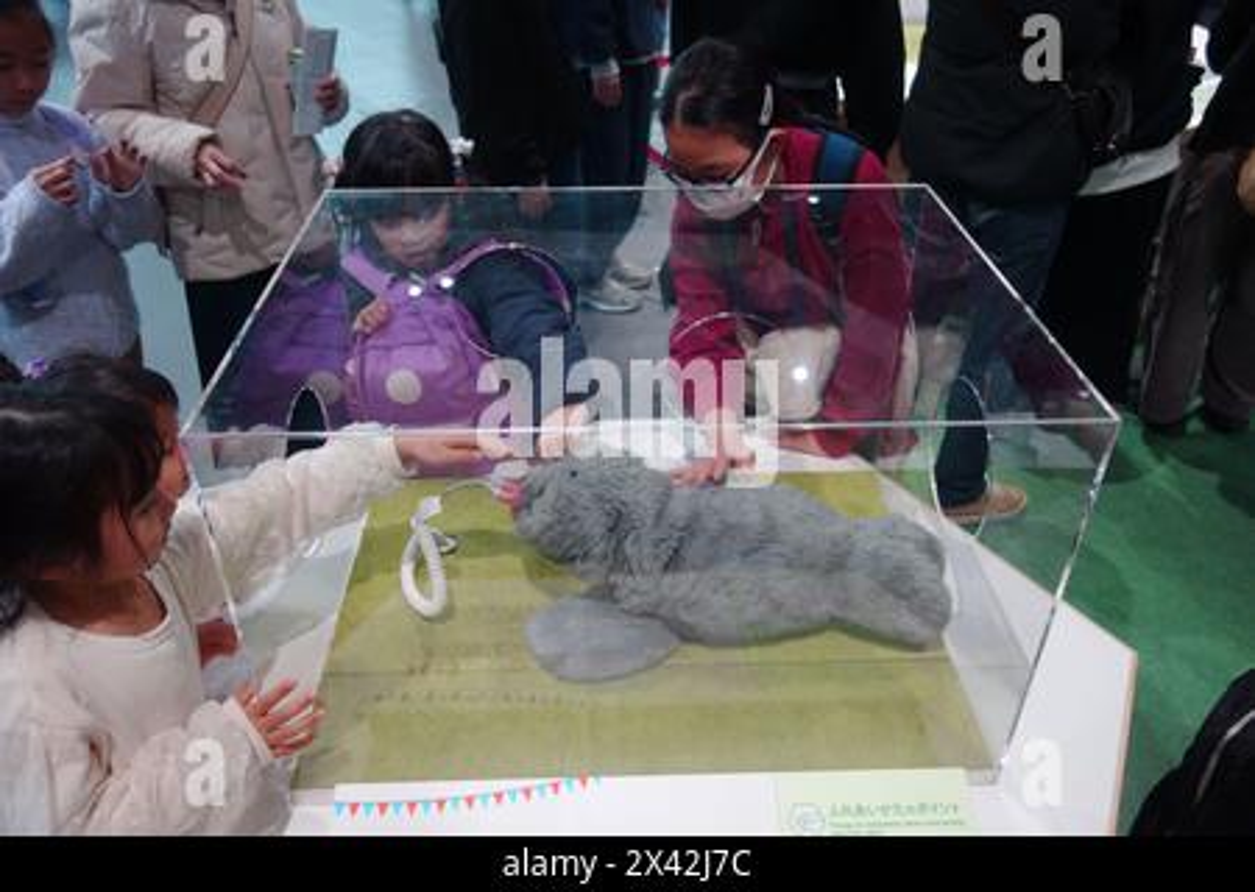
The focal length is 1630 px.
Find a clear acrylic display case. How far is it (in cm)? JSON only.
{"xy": [645, 405], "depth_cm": 187.3}
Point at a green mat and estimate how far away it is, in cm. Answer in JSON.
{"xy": [626, 720], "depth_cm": 166.6}
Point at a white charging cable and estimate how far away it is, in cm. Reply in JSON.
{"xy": [442, 544], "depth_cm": 172.2}
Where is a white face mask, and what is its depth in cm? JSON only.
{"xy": [734, 190], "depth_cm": 210.2}
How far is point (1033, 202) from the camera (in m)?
2.304
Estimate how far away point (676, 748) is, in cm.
165.1
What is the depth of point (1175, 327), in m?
2.831
